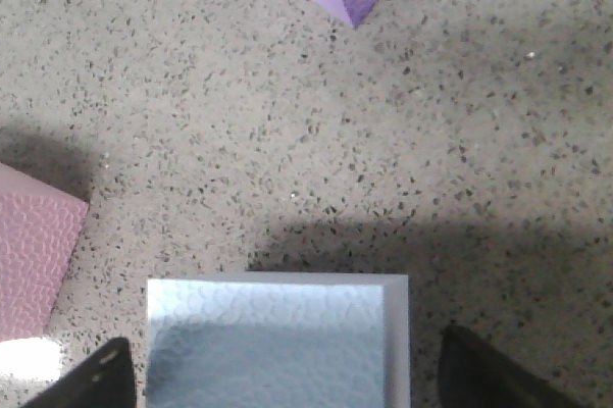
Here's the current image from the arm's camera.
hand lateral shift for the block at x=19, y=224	0.096 m left
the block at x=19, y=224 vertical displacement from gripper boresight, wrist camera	0.011 m up
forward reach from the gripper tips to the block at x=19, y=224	0.069 m
